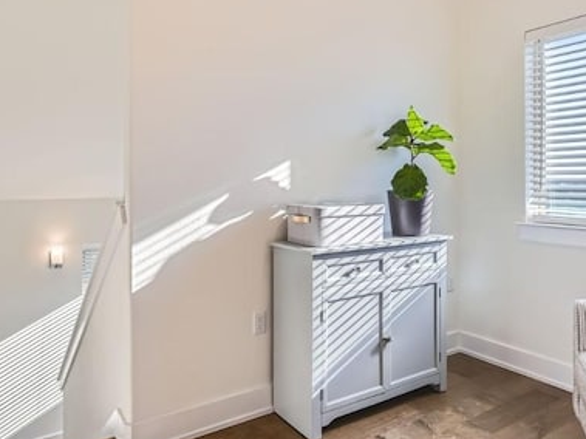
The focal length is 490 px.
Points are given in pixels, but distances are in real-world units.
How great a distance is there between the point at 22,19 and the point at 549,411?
353 centimetres

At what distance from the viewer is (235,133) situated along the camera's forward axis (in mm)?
2329

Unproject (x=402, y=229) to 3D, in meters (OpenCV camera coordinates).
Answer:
(0.59, 0.05, 2.61)

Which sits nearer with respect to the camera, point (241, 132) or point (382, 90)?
point (241, 132)

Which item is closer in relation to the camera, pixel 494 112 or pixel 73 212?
pixel 494 112

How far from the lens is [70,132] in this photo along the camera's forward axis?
3.63 m

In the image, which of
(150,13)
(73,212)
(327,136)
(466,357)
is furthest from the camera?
(73,212)

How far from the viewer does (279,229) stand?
98.4 inches

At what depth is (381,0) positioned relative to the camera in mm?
2775

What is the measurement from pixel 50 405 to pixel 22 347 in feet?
2.05

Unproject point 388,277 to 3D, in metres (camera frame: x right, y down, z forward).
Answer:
(0.47, 0.28, 2.41)

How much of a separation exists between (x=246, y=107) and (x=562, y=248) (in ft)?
6.11

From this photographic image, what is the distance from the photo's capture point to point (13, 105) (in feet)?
10.8

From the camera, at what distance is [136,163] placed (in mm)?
2099

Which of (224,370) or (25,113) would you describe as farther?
(25,113)

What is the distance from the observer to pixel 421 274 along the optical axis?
2.53 metres

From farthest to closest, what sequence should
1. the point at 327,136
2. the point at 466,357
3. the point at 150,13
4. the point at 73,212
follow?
1. the point at 73,212
2. the point at 466,357
3. the point at 327,136
4. the point at 150,13

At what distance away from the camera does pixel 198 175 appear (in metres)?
2.25

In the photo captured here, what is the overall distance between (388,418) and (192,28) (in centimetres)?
202

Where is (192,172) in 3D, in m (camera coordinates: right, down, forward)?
(-0.45, -0.22, 2.23)

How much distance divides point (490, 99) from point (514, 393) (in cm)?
170

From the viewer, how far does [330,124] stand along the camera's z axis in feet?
8.64

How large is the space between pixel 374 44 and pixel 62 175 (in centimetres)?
276
